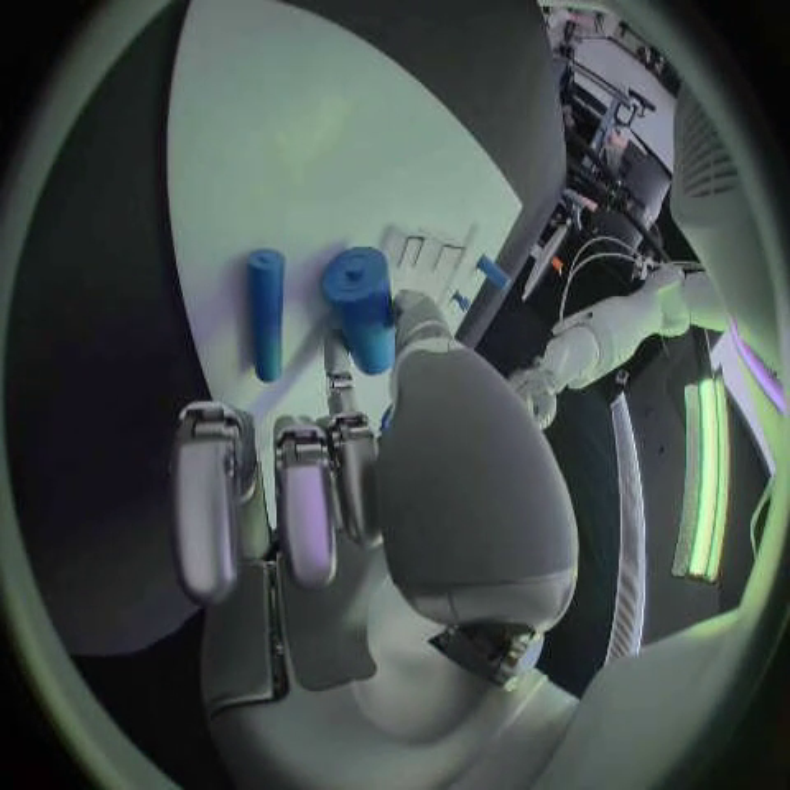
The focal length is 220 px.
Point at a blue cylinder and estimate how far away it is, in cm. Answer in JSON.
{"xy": [264, 267], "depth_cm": 6.6}
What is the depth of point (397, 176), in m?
0.10
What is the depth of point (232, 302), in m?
0.08
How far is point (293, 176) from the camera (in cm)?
6.4
